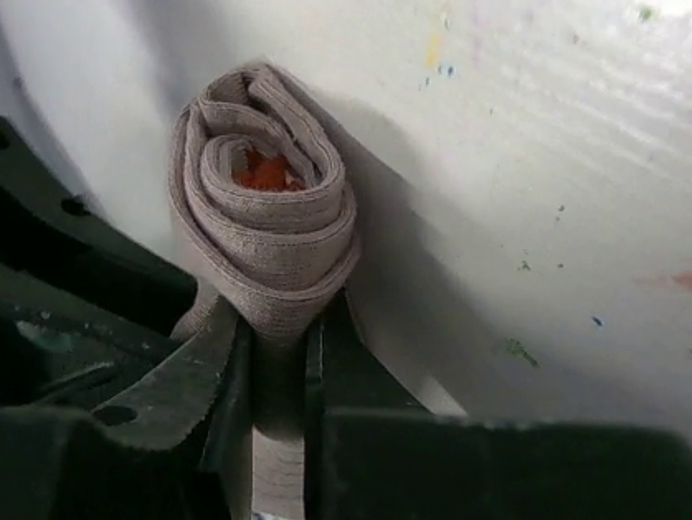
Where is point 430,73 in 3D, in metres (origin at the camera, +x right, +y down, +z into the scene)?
(0.013, -0.028, 0.096)

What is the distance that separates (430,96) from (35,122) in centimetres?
61.4

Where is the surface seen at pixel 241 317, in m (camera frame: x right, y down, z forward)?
(-0.019, 0.010, 0.117)

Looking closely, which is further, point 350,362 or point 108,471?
point 350,362

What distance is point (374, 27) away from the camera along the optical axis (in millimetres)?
103

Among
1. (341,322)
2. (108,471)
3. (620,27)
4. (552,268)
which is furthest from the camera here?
(341,322)

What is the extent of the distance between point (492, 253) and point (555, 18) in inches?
1.55

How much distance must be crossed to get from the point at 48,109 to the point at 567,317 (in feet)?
1.657

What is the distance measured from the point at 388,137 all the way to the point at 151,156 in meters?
0.182

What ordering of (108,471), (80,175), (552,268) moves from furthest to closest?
(80,175)
(552,268)
(108,471)

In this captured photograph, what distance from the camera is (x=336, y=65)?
11.7 cm

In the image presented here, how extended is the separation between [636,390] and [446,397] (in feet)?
0.170

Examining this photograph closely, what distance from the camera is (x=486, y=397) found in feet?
0.407

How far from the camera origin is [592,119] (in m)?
0.076

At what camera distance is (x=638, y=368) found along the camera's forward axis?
0.290 feet

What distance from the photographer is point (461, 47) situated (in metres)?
0.088

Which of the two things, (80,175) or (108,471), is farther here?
(80,175)

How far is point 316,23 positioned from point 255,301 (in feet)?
0.170

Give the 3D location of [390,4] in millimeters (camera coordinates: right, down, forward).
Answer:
(7, -39, 97)

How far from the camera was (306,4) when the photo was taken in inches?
4.59

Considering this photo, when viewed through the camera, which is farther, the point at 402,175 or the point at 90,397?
the point at 90,397

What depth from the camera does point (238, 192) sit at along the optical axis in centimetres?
11.3

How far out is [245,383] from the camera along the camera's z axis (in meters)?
0.087
